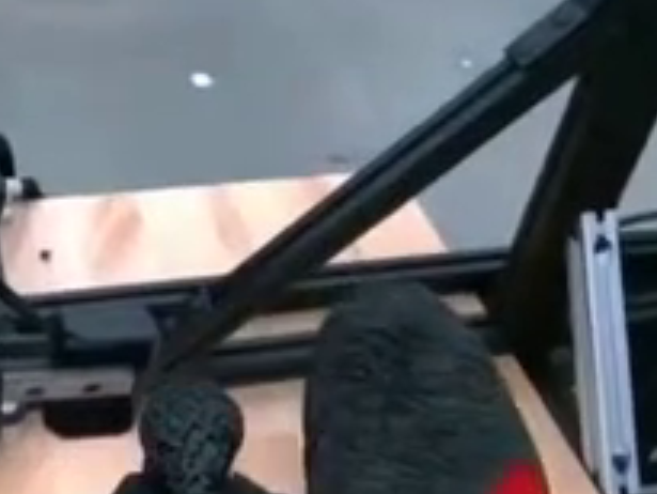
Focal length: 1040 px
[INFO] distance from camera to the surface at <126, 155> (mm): 2196
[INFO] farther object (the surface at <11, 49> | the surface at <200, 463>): surface at <11, 49>
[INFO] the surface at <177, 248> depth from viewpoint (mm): 683
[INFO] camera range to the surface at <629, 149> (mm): 577
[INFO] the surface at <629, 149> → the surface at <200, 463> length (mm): 509
